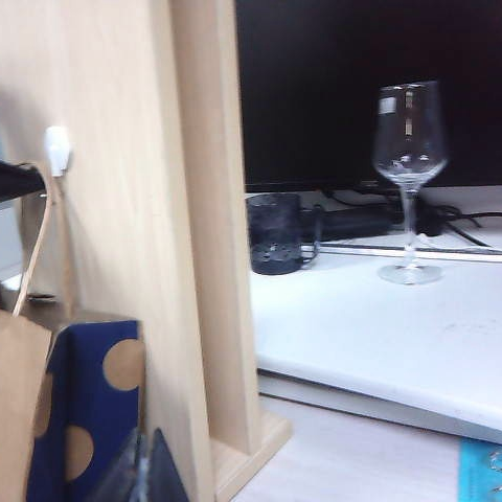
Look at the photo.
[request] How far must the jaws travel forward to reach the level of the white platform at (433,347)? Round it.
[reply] Around 26 centimeters to go.
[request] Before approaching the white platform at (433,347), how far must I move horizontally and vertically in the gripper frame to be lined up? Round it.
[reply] The sideways and vertical offset from the gripper's axis to the white platform at (433,347) is 22 centimeters to the right and 21 centimeters down.
